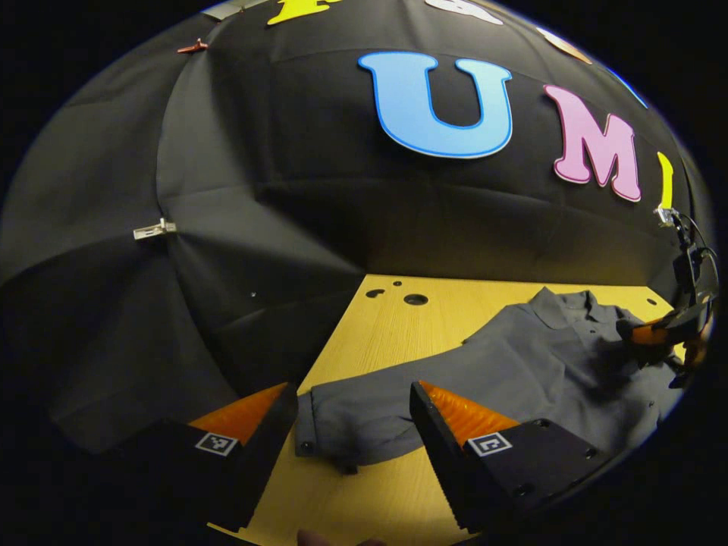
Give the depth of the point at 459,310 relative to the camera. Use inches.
18.1 in
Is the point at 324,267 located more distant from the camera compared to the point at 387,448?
yes
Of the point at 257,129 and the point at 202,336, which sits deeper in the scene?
the point at 202,336
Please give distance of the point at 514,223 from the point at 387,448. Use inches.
21.3 in
